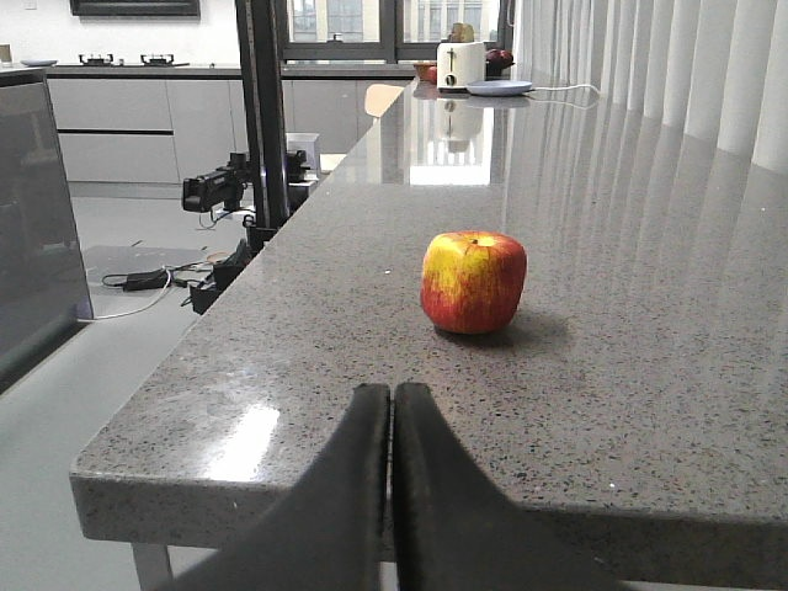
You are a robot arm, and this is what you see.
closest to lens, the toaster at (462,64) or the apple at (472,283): The apple.
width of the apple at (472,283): 7cm.
